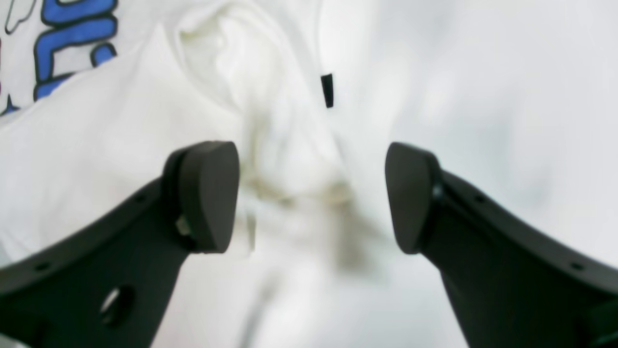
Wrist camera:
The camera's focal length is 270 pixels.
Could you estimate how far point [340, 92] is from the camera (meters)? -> 0.182 m
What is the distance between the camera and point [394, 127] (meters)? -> 0.177 m
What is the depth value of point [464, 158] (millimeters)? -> 167 mm
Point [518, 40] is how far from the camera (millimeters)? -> 164 mm
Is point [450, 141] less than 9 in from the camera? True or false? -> True
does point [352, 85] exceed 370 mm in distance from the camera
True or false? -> False
